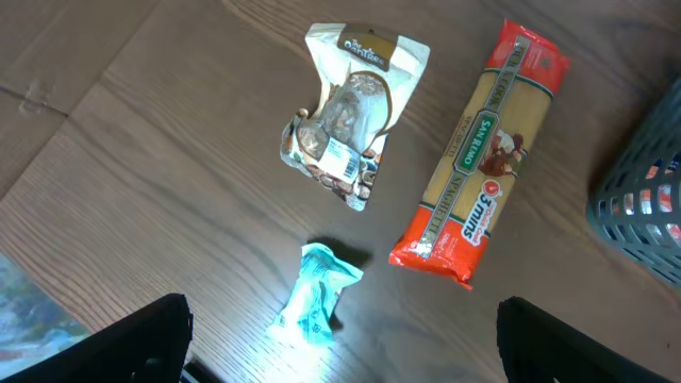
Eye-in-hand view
Exercise: find the lateral displacement from the fingertips to the spaghetti packet at (441, 246).
A: left: 10.8 centimeters B: right: 10.8 centimeters
B: right: 10.8 centimeters

How far into the scene is the teal packet at (299, 326), counting from the camera?
A: 37.5 centimeters B: 16.1 centimeters C: 24.5 centimeters D: 57.2 centimeters
A: 37.5 centimeters

gripper to the teal packet at (299, 326): go left or go right?
A: right B: left
B: left

What's the gripper-frame vertical offset between the gripper's line and the teal packet at (299, 326)?
A: down: 22.3 centimeters B: up: 22.3 centimeters
A: down: 22.3 centimeters

